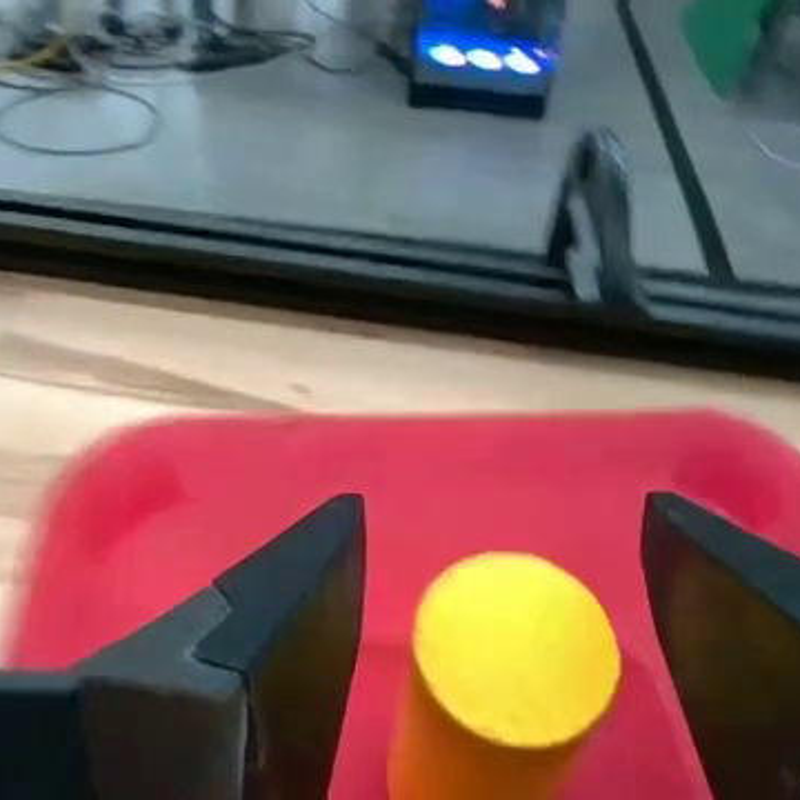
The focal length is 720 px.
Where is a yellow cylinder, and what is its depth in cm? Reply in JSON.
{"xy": [514, 681], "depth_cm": 9.6}
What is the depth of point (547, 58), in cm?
229.0
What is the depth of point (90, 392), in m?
0.212
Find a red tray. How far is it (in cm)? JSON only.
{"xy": [178, 496], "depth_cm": 18.4}
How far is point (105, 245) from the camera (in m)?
0.239
